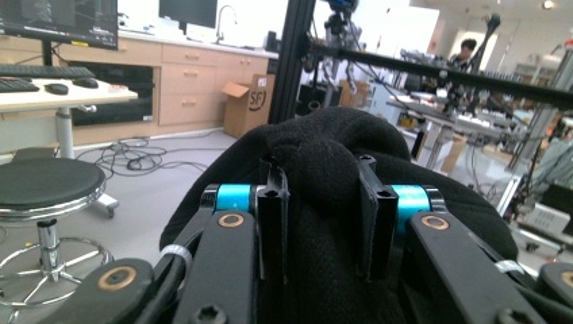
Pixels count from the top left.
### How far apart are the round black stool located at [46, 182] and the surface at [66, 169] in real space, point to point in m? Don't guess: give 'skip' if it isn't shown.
0.09 m

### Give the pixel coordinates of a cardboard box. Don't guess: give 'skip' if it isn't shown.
[246, 104]

